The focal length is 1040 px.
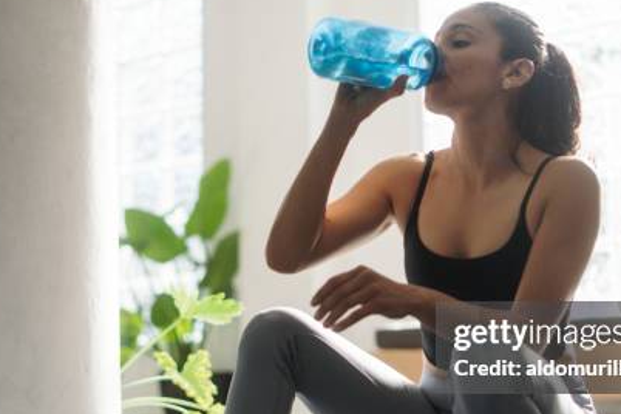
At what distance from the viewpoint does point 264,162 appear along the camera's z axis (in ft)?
14.4

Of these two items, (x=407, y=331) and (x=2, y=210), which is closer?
(x=2, y=210)

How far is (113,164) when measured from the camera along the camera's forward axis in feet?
6.87

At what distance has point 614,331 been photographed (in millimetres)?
3068

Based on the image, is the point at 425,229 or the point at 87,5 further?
the point at 87,5

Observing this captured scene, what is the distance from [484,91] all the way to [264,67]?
2.80 meters

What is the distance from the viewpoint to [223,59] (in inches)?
181

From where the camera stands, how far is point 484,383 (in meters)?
1.40

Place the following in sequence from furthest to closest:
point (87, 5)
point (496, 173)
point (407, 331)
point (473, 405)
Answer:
point (407, 331), point (87, 5), point (496, 173), point (473, 405)

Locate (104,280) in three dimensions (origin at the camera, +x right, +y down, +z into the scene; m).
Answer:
(-0.40, 0.14, 2.03)

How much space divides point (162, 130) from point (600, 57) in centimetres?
219

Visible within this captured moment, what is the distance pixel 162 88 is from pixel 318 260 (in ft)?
11.7

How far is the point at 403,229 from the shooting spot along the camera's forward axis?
1801mm

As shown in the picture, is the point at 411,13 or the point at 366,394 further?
the point at 411,13

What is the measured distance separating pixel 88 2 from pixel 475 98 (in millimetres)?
817

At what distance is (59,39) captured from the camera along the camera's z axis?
200 cm

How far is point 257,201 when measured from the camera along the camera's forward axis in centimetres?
438

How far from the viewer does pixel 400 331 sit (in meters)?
3.85

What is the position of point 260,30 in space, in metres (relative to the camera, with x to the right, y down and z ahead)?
(-0.21, -0.74, 4.44)

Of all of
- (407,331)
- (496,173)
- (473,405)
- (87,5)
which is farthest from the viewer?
(407,331)

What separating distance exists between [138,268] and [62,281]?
3173mm

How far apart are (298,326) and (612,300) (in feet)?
8.34

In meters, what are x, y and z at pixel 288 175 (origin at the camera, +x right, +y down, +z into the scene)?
(-0.09, -0.13, 4.31)
